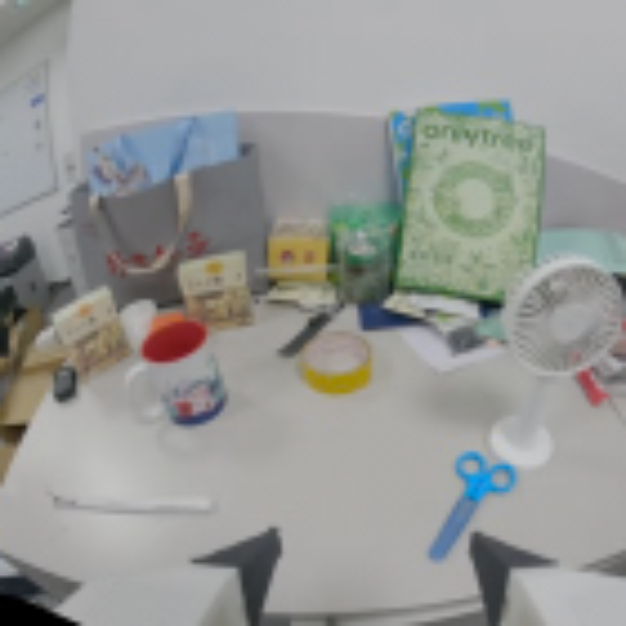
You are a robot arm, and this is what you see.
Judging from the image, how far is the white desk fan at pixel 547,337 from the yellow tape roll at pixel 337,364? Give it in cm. 23.9 cm
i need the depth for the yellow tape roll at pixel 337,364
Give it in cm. 44.5 cm
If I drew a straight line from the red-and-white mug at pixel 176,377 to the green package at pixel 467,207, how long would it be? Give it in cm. 45.3 cm
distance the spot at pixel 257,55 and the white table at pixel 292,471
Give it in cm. 62.6 cm
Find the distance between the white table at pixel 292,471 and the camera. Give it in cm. 35.9 cm
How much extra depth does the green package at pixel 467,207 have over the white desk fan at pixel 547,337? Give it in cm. 26.2 cm
